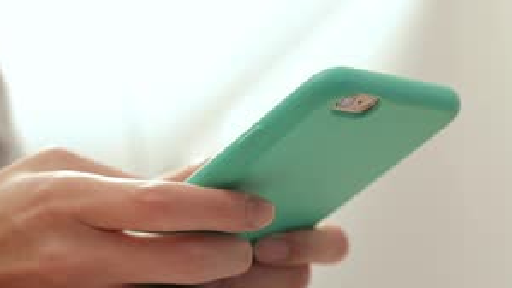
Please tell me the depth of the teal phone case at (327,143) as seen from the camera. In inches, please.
22.7 in, roughly.
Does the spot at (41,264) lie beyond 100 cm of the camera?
No
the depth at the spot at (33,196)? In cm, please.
60.9 cm.
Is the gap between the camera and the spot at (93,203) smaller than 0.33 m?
No
